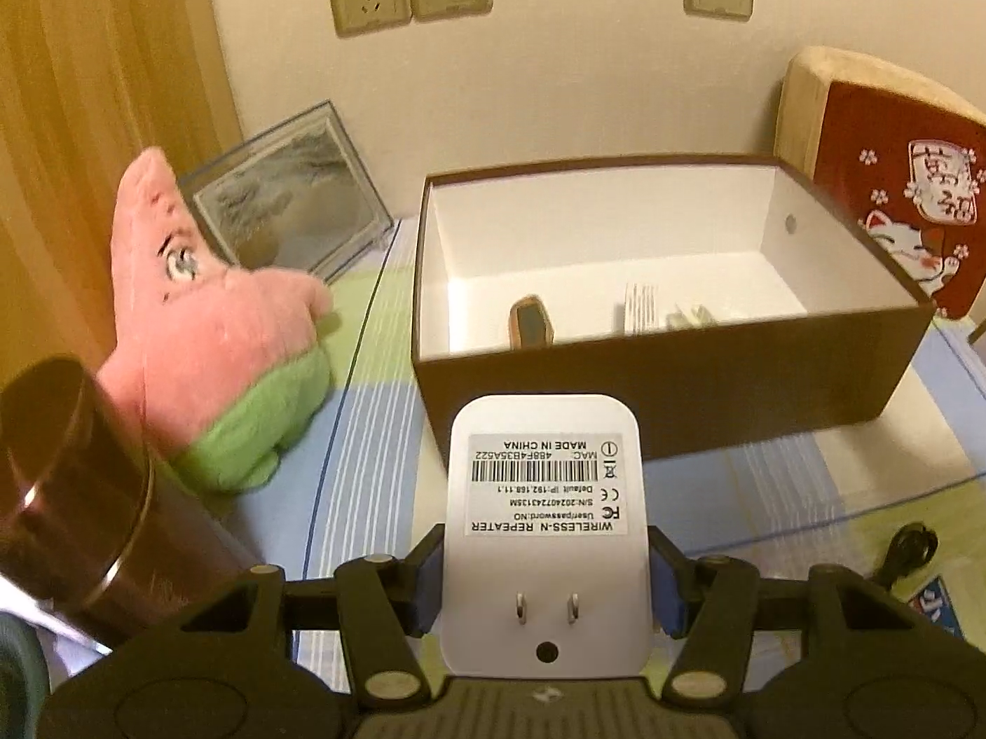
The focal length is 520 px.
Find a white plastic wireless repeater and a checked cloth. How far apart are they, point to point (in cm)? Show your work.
White plastic wireless repeater: pixel (545, 525), depth ≈ 13.5 cm
Checked cloth: pixel (806, 482), depth ≈ 33.4 cm
Difference across the image ≈ 18.5 cm
Depth difference = 33.4 - 13.5 = 19.9 cm
Total distance = sqrt(difference across the image^2 + depth difference^2) = sqrt(18.5^2 + 19.9^2) = 27.2 cm
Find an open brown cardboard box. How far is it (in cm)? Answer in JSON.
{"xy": [701, 391], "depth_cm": 30.1}
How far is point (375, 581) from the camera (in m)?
0.09
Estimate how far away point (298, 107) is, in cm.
47.1
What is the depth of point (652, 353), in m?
0.27
